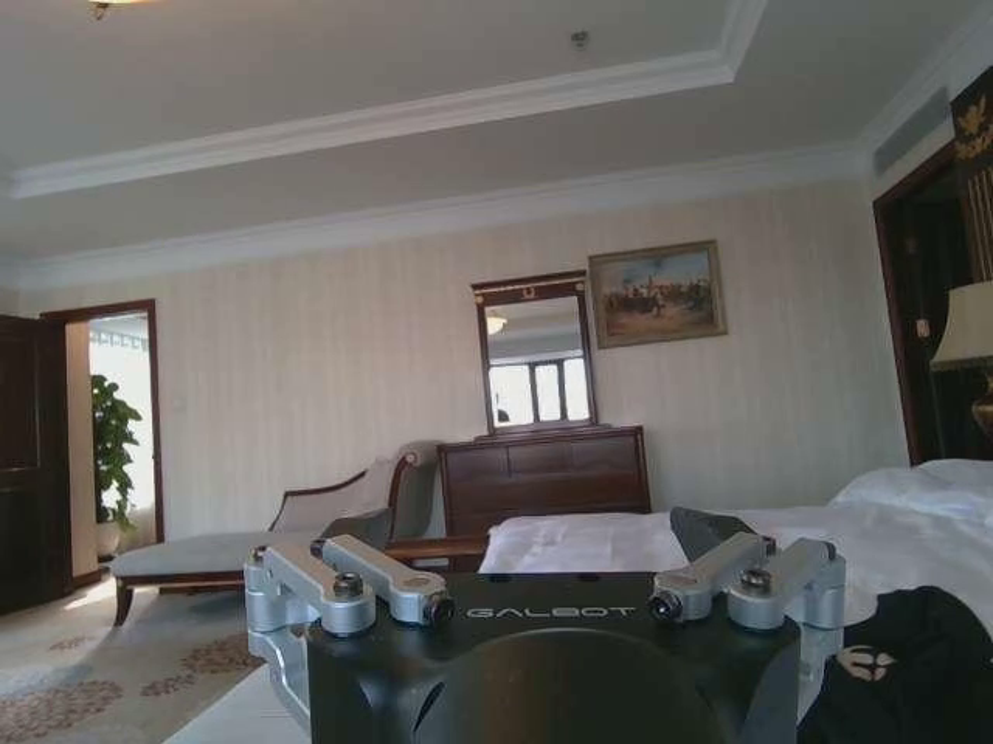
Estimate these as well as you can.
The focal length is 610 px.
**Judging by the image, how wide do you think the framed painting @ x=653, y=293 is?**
The framed painting @ x=653, y=293 measures 0.8 meters across.

